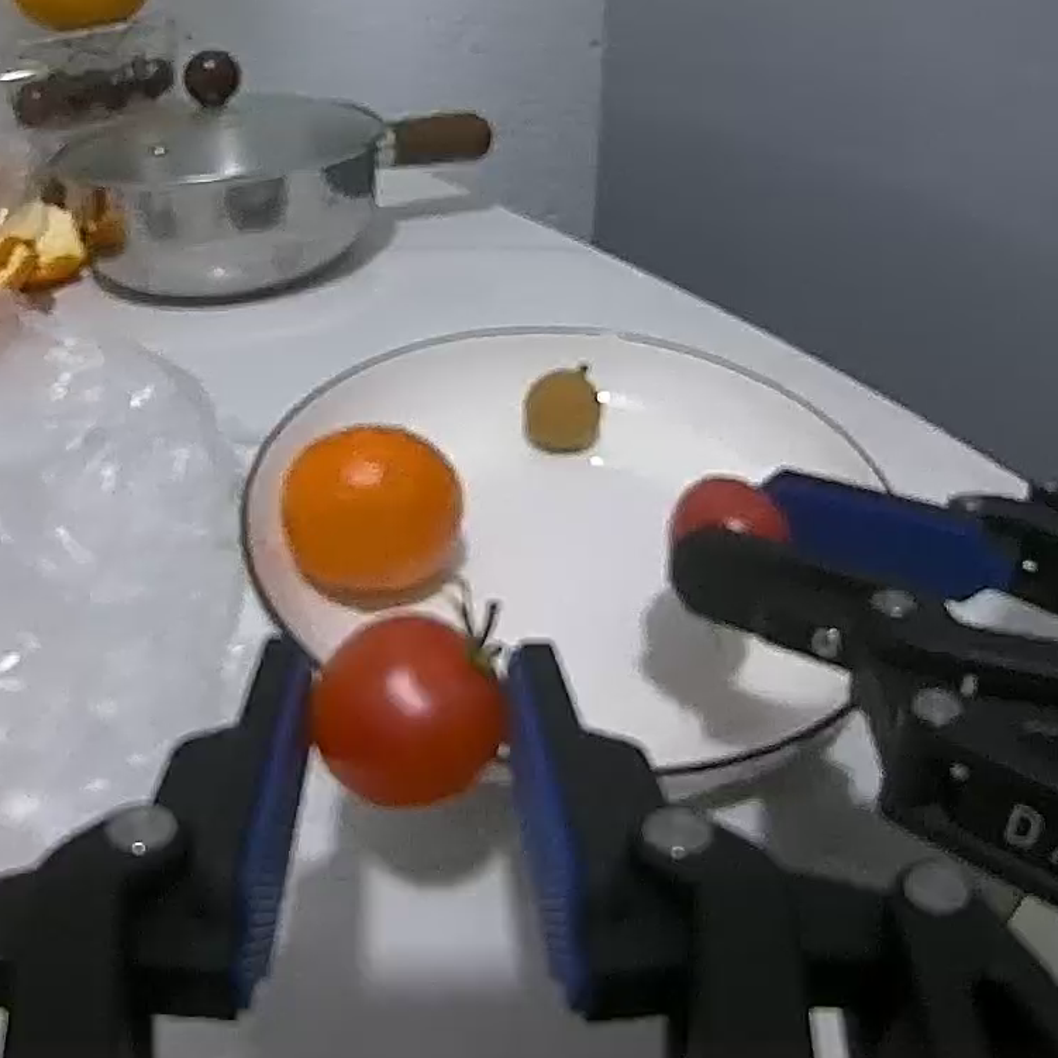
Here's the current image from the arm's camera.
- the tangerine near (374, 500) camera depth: 0.199 m
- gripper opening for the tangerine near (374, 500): 0.043 m
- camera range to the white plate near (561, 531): 0.244 m
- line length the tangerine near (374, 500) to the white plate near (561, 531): 0.070 m
